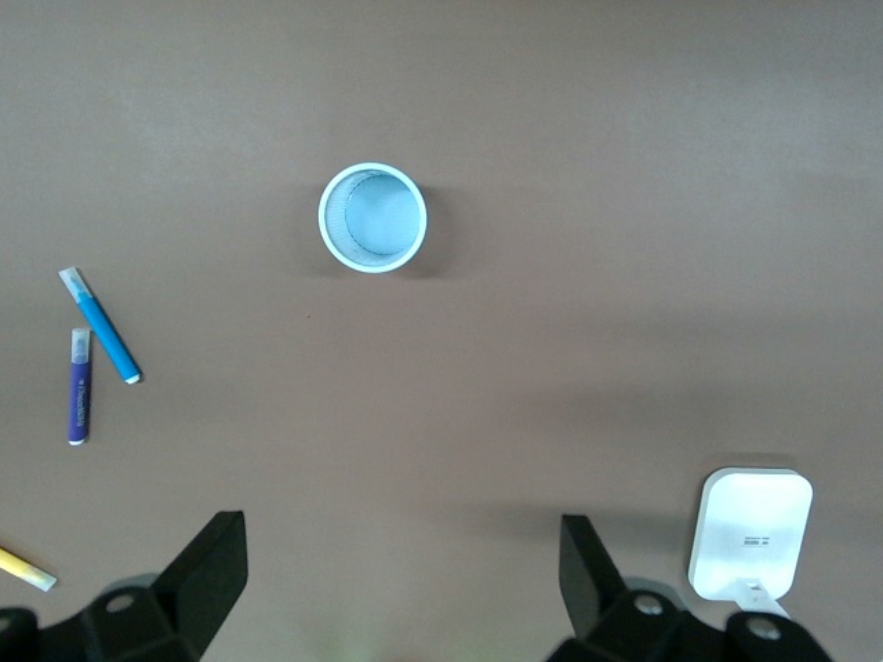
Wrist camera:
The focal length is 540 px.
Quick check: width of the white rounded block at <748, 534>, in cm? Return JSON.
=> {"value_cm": 12.6}
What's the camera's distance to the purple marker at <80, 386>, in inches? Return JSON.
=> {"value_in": 22.4}
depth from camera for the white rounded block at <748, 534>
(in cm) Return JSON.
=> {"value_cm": 60.5}
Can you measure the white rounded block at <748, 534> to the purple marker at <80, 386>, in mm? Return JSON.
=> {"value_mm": 759}
